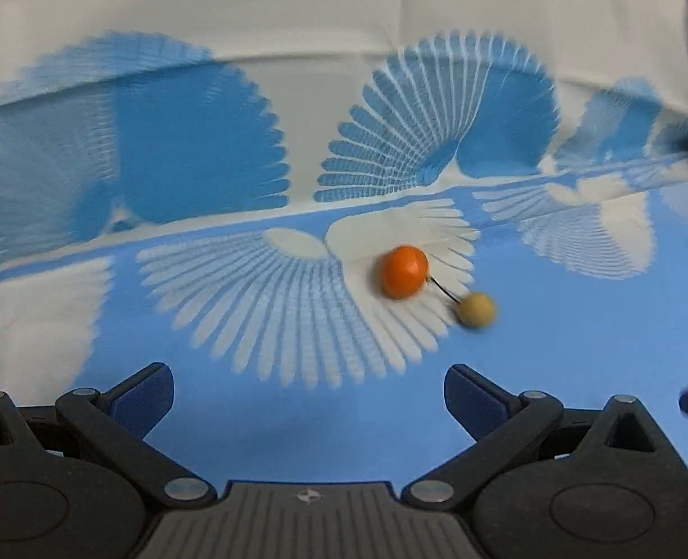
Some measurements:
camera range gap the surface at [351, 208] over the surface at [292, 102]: 7.6 cm.
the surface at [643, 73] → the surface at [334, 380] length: 54.1 cm.
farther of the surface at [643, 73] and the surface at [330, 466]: The surface at [643, 73].
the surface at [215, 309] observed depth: 27.8 cm.
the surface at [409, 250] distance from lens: 29.1 cm.
